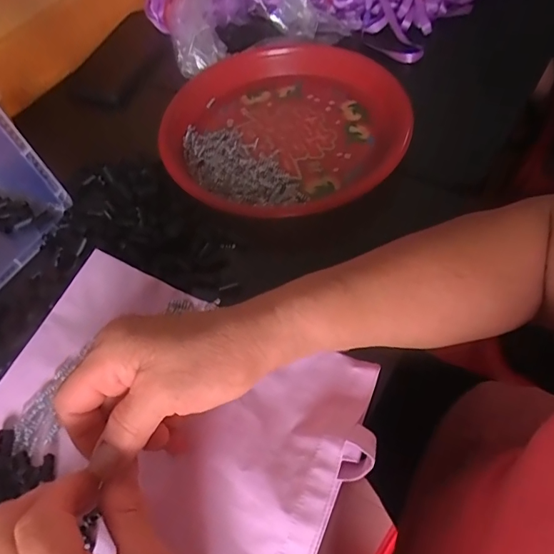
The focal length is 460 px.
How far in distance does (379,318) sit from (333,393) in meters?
0.07

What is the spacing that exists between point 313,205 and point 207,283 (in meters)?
0.12

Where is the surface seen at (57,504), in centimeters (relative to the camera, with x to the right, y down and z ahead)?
(-10.1, 10.4, 21.1)

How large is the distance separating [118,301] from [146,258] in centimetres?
4.2

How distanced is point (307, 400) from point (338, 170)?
218 mm

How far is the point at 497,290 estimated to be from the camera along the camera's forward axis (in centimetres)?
30.4

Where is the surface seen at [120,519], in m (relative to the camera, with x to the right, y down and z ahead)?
(-0.077, 0.119, 0.225)

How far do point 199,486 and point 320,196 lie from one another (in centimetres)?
25.6

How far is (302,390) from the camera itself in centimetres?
31.8

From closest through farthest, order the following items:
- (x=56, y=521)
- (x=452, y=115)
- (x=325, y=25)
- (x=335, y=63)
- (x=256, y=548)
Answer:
(x=56, y=521)
(x=256, y=548)
(x=335, y=63)
(x=325, y=25)
(x=452, y=115)

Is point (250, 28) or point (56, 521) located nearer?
point (56, 521)

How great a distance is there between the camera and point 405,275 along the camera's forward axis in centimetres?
28.3

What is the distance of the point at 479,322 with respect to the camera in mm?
307

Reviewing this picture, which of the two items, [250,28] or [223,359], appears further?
[250,28]

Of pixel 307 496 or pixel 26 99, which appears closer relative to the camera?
pixel 307 496

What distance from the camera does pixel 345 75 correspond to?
1.574 ft

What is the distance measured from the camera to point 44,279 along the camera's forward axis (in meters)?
0.39

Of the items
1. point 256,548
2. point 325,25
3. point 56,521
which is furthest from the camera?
point 325,25

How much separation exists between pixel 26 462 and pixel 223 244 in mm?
214

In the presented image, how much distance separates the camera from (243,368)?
237mm

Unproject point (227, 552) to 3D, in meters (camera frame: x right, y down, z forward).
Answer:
(-0.028, 0.157, 0.262)

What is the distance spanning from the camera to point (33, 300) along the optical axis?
380 mm

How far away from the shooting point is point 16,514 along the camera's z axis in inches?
8.28
